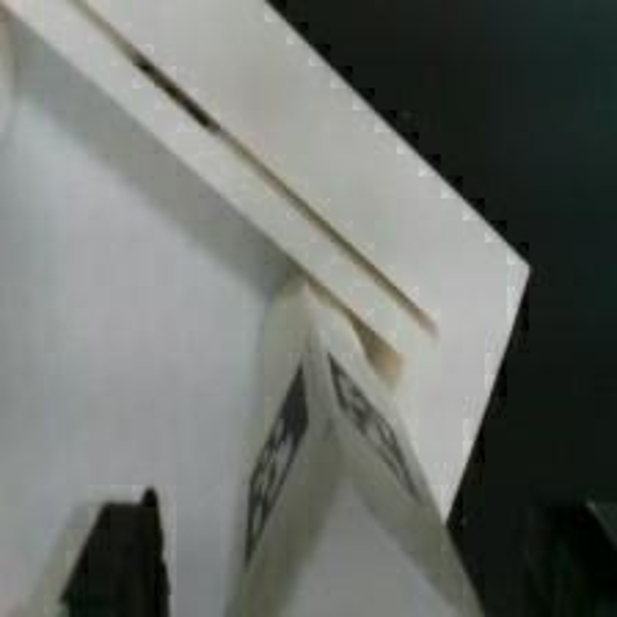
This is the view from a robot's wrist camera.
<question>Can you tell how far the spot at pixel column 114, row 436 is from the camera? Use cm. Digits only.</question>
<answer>14.8</answer>
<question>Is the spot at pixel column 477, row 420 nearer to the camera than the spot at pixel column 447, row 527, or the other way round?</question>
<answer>spot at pixel column 477, row 420</answer>
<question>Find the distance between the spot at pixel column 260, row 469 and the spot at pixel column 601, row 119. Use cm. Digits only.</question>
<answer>14.0</answer>
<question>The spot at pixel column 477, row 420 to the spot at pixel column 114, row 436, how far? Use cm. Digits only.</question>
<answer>11.8</answer>
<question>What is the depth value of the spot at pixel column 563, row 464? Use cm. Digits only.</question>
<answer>17.0</answer>
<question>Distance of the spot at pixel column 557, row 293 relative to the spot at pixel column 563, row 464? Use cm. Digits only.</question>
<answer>3.9</answer>
